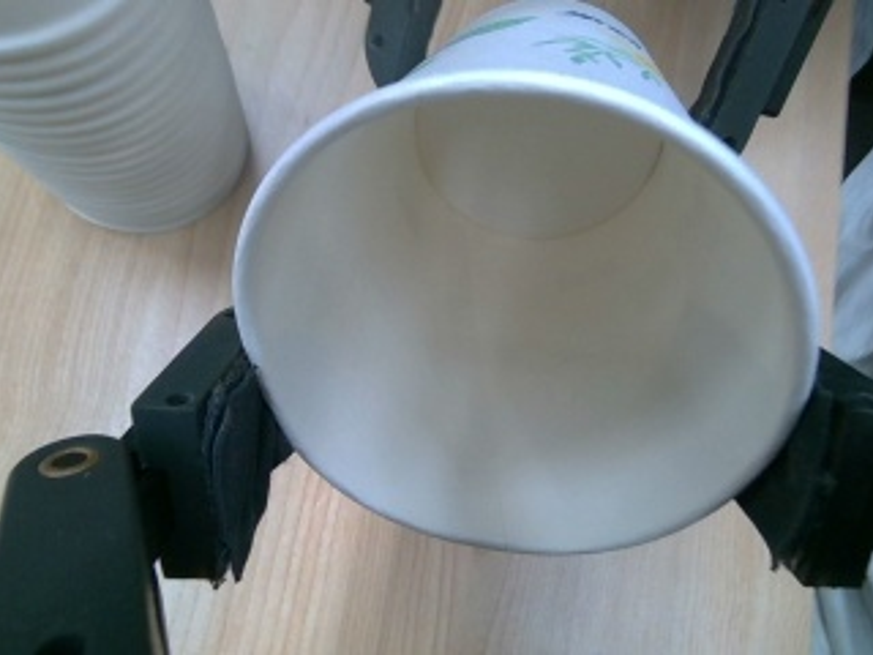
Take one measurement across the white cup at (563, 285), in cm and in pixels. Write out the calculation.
True size ~ 6.4 cm
Endpoints: (303, 454), (745, 167)
Size in pixels = sqrt((745 - 303)**2 + (454 - 167)**2) = 527 px
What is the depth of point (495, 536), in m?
0.088
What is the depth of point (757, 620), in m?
0.211
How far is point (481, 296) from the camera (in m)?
0.116
